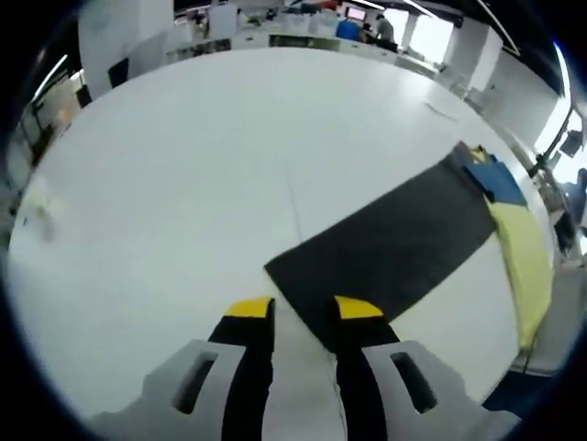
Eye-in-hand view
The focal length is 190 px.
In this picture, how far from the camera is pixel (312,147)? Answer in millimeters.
Estimated at 221 millimeters.
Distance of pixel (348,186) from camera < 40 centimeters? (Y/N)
Y.
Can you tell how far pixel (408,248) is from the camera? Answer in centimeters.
Estimated at 15.7 centimeters.
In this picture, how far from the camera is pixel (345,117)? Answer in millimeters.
I'd say 276 millimeters.
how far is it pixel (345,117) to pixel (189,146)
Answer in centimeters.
Around 23.3 centimeters, point to point.
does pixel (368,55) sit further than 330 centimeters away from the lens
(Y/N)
N.
